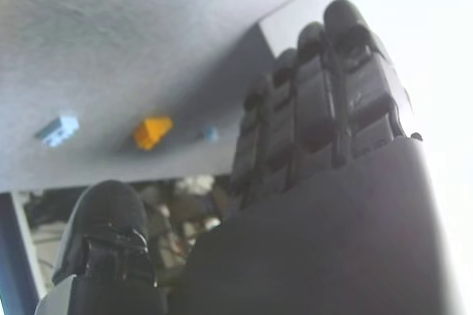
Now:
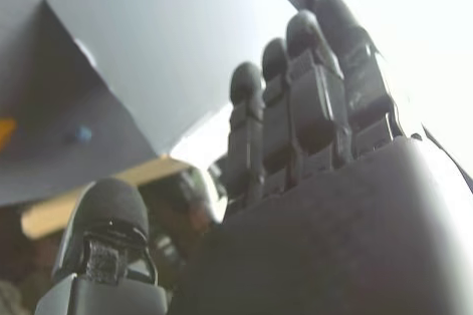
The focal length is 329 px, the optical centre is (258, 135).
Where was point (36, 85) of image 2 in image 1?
[203, 93]
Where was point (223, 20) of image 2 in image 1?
[472, 95]
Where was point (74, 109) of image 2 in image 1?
[217, 114]
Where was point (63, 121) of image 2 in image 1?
[203, 123]
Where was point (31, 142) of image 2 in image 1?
[170, 137]
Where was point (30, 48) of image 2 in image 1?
[219, 63]
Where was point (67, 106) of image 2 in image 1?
[214, 112]
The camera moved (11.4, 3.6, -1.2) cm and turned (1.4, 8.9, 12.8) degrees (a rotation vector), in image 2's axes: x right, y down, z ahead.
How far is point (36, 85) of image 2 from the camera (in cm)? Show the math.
Match in image 1: (203, 93)
Lens distortion: small
Corrected for the turn = (203, 93) rotated by (-1.4, -8.9, -12.8) degrees = (142, 119)
Disparity in x = 142 - 36 = 106 px
Pixels from centre = 142 - 258 = -116 px
Depth = (focal length × move right - pixels from centre × move ahead) / disparity = (329 × 11.4 - (-116) × (-1.2)) / 106 = (3750.6 - 139.2) / 106 = 3611.4 / 106 = 34.1 cm
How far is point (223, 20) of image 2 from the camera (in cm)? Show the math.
Match in image 1: (472, 95)
Lens distortion: small
Corrected for the turn = (472, 95) rotated by (-1.4, -8.9, -12.8) degrees = (393, 69)
Disparity in x = 393 - 223 = 170 px
Pixels from centre = 393 - 258 = 135 px
Depth = (focal length × move right - pixels from centre × move ahead) / disparity = (329 × 11.4 - 135 × (-1.2)) / 170 = (3750.6 - (-162)) / 170 = 3912.6 / 170 = 23.0 cm
